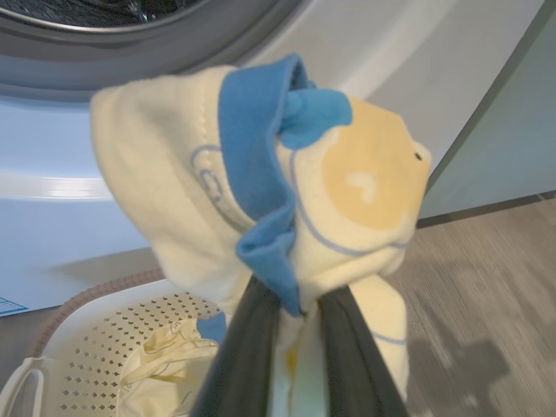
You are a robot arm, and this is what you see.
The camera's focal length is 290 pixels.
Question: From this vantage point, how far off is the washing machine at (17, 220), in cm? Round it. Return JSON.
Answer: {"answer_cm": 24}

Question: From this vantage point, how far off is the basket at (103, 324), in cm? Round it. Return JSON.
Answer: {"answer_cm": 31}

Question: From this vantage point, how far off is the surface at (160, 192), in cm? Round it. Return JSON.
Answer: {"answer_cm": 9}

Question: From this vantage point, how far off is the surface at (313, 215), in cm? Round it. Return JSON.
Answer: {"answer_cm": 7}

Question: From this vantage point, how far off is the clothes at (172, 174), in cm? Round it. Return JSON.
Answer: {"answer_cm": 9}

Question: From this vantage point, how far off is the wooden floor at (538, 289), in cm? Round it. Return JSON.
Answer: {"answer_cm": 45}

